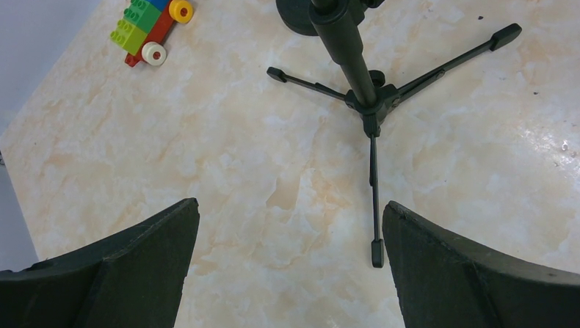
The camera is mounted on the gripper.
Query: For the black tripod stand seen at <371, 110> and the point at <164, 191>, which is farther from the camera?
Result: The point at <164, 191>.
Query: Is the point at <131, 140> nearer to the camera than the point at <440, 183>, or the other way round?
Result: The point at <440, 183>.
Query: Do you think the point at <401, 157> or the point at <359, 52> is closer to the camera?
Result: The point at <359, 52>.
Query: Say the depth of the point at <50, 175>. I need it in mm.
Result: 460 mm.
